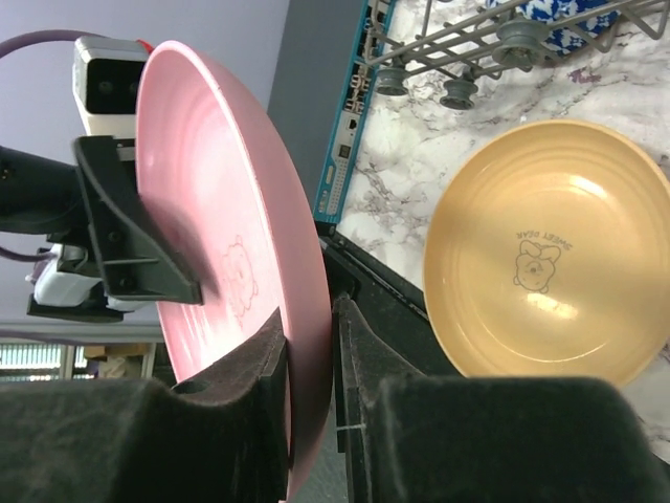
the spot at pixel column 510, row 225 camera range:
324 millimeters
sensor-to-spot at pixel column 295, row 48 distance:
672 millimeters
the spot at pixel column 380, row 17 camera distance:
503 millimeters
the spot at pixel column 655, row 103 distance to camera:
248 millimeters
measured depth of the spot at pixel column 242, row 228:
180 millimeters
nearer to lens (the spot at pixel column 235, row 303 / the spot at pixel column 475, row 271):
The spot at pixel column 235, row 303
